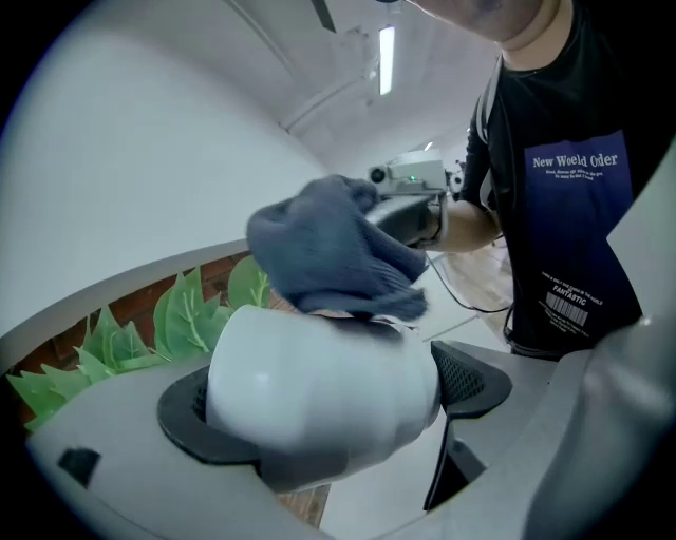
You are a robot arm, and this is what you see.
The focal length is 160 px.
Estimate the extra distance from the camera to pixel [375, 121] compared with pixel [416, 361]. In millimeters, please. 2341mm.
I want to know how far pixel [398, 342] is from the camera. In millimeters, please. 70mm.
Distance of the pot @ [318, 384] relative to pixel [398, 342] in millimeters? 41mm.
